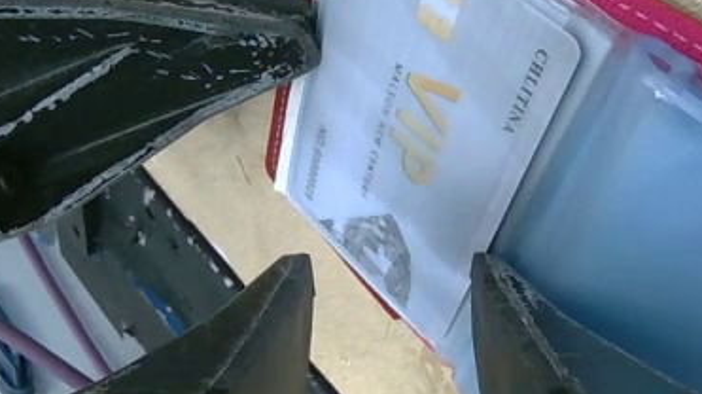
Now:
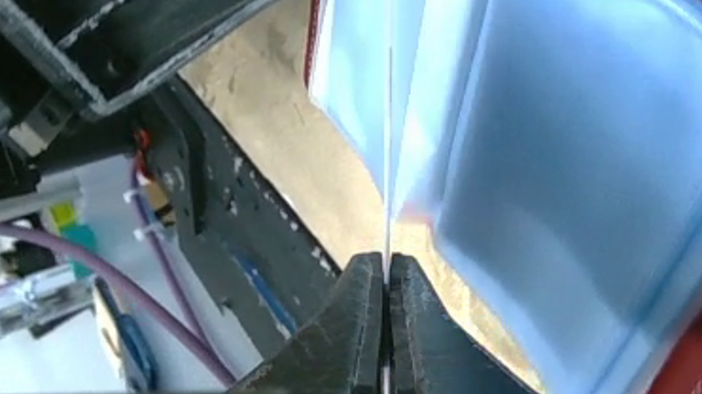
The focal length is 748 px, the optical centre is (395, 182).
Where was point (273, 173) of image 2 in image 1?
[199, 219]
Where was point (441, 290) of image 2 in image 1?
out of view
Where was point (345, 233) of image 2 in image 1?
hidden
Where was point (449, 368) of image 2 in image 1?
on the gripper
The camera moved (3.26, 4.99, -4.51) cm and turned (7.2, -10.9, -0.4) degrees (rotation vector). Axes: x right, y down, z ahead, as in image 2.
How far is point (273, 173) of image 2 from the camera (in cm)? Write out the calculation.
In image 1: (199, 219)
Lens distortion: small
With the camera's turn undone = (199, 219) rotated by (-7.2, 10.9, 0.4) degrees = (343, 311)
Shift in y = 311 - 173 = 138 px
Pixels from centre = 311 - 182 = 129 px
Depth = (focal length * move down - pixels from centre * move ahead) / shift = (748 * 4.99 - 129 * (-4.51)) / 138 = (3732.52 - (-581.79)) / 138 = 4314.31 / 138 = 31.3 cm
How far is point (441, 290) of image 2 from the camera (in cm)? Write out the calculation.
In image 1: out of view, so can't triangulate
Depth by eye: about 22.4 cm
